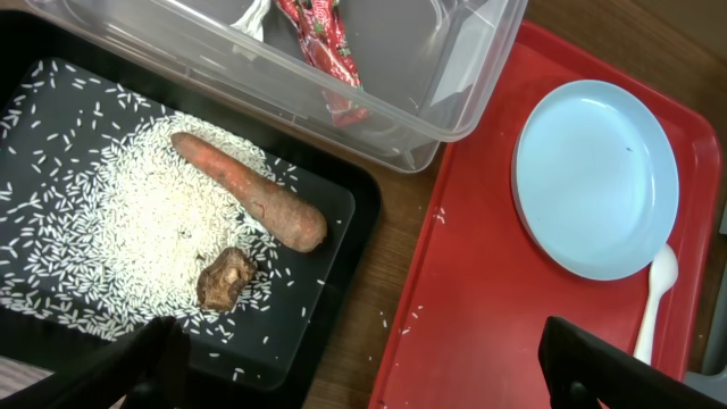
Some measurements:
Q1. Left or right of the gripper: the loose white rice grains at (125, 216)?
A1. left

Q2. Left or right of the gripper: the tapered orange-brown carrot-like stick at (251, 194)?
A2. left

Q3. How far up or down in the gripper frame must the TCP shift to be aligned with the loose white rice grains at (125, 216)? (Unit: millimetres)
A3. down by 48

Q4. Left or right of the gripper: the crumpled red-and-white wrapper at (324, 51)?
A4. left

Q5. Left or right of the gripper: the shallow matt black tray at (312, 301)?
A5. left

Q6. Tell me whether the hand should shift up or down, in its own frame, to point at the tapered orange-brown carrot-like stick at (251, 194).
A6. down

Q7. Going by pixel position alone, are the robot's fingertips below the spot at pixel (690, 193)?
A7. yes

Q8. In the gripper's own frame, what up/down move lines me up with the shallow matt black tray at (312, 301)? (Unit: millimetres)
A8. down by 121

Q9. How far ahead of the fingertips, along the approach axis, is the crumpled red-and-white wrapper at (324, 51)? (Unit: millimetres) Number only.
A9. 241

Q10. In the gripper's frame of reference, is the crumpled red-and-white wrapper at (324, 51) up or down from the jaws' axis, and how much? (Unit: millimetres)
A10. up by 54

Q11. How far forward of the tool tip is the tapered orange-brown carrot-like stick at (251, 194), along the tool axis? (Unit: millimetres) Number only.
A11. 161

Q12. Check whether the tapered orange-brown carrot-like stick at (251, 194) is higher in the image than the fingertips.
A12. yes

